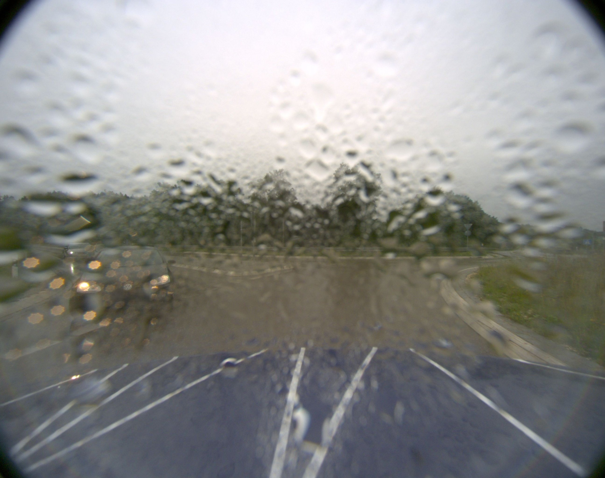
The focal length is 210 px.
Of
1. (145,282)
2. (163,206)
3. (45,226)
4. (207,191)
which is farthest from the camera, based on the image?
(45,226)

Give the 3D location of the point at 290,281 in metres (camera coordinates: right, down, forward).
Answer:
(-0.53, 1.64, 8.65)

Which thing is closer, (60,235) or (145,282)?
(145,282)

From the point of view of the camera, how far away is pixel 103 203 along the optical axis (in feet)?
172

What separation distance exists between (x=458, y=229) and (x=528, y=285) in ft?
132

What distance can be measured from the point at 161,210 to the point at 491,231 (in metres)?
93.3

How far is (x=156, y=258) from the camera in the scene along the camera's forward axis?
19.5 feet

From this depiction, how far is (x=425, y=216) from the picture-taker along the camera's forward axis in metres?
29.7

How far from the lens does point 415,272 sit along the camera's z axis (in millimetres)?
11205

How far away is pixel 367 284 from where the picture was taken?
8.07 metres

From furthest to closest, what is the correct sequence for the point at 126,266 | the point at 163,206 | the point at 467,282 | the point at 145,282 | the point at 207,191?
the point at 163,206, the point at 207,191, the point at 467,282, the point at 126,266, the point at 145,282

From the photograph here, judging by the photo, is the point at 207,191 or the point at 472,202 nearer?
the point at 207,191

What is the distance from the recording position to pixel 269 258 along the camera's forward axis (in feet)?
63.8

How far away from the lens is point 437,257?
19607 millimetres

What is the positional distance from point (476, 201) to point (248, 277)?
5897cm

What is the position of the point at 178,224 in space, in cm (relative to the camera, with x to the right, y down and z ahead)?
(-2347, -324, 3989)

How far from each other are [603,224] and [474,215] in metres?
29.1

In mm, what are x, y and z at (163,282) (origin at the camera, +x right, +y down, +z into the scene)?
(-3292, 961, 4974)

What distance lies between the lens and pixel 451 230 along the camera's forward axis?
39676 mm

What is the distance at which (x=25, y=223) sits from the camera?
77953 millimetres

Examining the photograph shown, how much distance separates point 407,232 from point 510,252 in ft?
69.3

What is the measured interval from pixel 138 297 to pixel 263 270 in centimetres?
607

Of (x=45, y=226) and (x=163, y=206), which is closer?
(x=163, y=206)
